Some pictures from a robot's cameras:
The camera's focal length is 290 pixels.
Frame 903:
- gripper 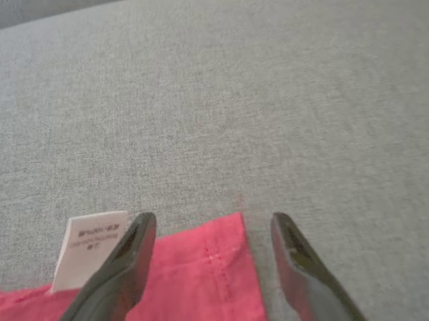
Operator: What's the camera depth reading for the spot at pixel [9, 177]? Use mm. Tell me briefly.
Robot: Approximately 160mm.
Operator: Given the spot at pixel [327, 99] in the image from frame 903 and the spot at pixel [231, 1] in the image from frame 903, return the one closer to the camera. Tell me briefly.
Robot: That's the spot at pixel [327, 99] in the image from frame 903.
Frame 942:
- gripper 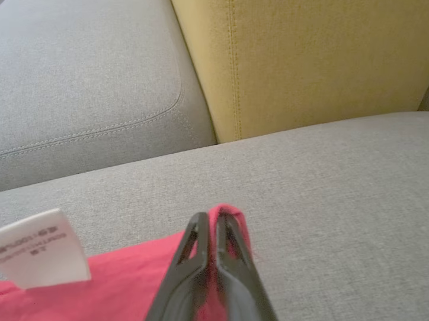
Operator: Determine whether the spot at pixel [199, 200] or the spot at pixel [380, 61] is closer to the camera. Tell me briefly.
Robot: The nearer one is the spot at pixel [199, 200].
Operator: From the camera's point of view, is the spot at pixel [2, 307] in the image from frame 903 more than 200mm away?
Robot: No.
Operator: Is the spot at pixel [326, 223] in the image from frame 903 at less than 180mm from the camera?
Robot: Yes.
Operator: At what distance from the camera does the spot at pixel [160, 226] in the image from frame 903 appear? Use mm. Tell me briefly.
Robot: 138mm from the camera.
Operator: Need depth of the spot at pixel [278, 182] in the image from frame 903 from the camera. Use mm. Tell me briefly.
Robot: The spot at pixel [278, 182] in the image from frame 903 sits about 147mm away.
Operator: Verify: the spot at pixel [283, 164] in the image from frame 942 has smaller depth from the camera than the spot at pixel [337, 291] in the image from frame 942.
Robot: No.
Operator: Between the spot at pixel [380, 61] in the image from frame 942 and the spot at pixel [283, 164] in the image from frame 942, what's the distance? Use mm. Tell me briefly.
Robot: Straight line: 201mm.
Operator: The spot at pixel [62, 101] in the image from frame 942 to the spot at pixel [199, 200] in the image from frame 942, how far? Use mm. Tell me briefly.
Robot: Approximately 316mm.
